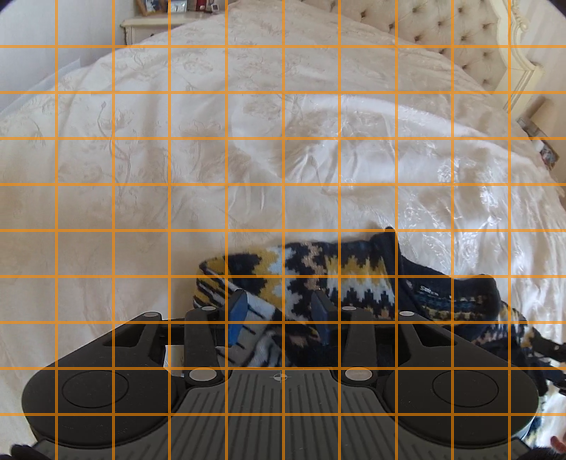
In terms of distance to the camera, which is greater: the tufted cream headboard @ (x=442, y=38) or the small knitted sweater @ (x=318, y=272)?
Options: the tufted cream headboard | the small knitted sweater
the tufted cream headboard
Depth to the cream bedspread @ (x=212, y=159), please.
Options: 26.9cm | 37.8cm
26.9cm
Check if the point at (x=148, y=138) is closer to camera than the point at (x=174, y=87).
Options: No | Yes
Yes
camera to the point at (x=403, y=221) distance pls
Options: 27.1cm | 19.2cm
27.1cm
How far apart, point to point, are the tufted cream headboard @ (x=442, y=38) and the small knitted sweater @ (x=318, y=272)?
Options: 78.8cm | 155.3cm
155.3cm
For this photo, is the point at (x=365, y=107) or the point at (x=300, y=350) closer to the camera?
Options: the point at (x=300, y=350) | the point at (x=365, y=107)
the point at (x=300, y=350)
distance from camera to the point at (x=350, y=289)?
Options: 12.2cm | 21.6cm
21.6cm
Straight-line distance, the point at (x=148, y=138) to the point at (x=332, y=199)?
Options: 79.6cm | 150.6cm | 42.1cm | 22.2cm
22.2cm
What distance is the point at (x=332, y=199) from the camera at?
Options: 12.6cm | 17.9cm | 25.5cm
25.5cm
